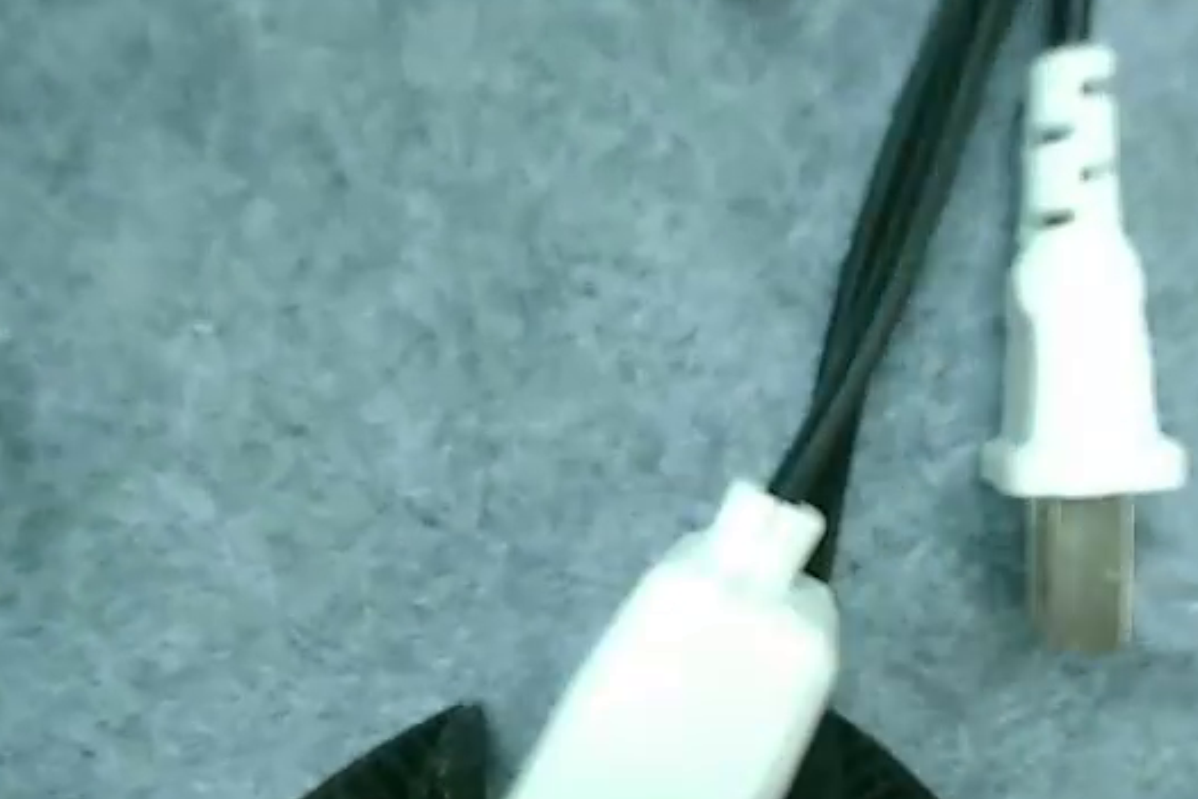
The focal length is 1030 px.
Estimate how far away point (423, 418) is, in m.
0.126
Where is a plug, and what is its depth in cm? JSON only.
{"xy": [1080, 448], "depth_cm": 10.5}
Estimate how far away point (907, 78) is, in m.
0.110
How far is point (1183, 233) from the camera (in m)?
0.112
